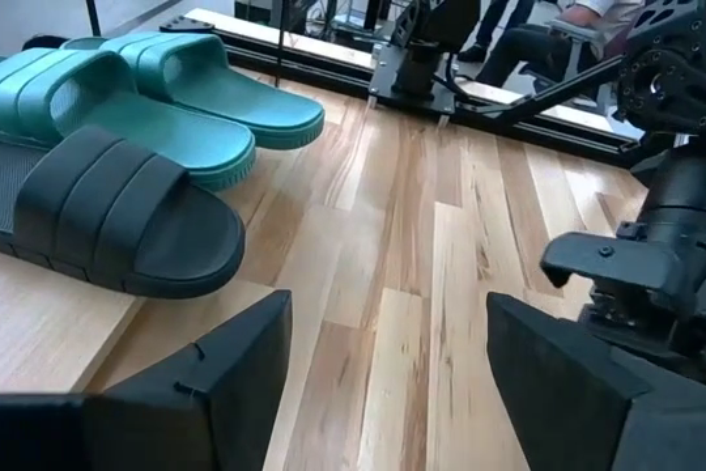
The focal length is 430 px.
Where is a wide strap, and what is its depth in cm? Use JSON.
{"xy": [97, 187], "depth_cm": 24.5}
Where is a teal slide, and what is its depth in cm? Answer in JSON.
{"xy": [187, 77], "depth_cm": 40.1}
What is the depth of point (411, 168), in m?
0.520
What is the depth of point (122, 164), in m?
0.262
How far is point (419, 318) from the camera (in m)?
0.355
